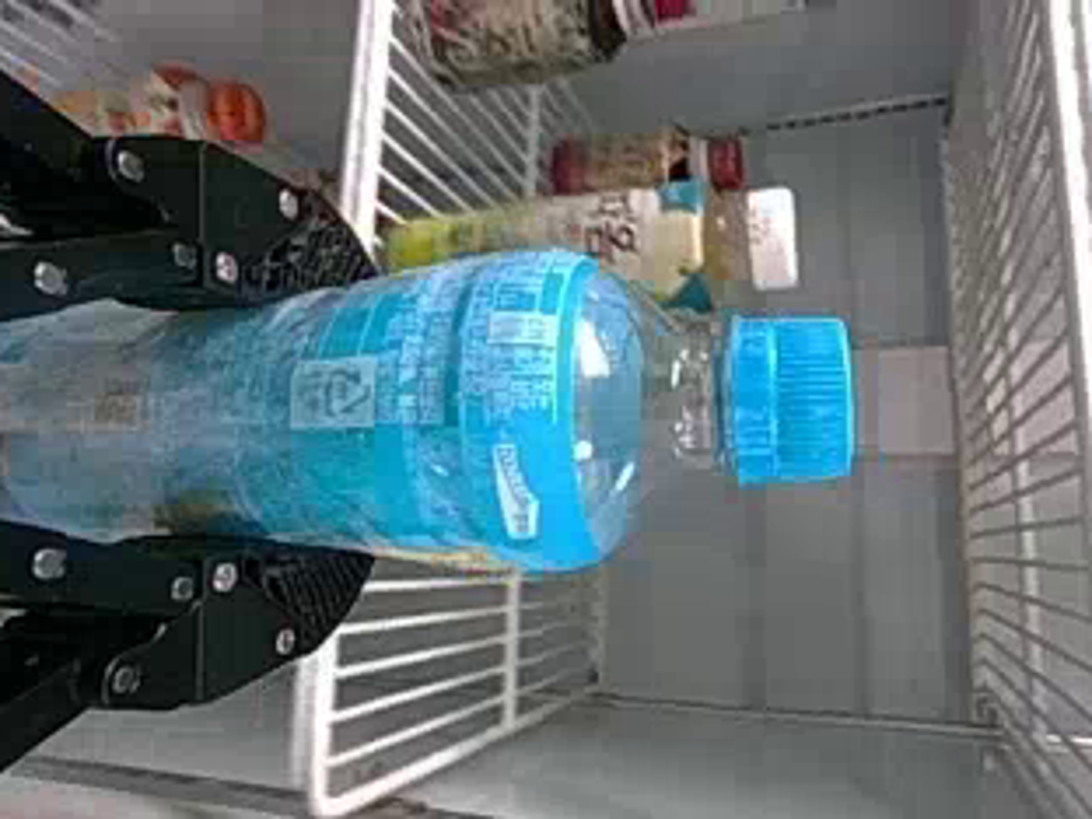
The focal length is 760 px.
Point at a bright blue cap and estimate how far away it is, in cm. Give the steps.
Position in the image: (789, 376)
Edge pixels: (789, 320), (789, 481)
Size in the image = 481 − 320 = 161 px
Actual size ≈ 3.0 cm
Distance = focal length × actual size ÷ size in the image = 760 × 3.0 ÷ 161 = 14.2 cm
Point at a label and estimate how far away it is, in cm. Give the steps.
Position in the image: (330, 383)
Edge pixels: (334, 362), (334, 428)
Size in the image = 428 − 362 = 66 px
Actual size ≈ 1.2 cm
Distance = focal length × actual size ÷ size in the image = 760 × 1.2 ÷ 66 = 13.8 cm
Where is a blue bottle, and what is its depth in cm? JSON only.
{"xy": [446, 411], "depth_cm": 12.6}
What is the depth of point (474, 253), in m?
0.321
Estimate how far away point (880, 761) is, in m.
0.434
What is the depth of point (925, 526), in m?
0.561
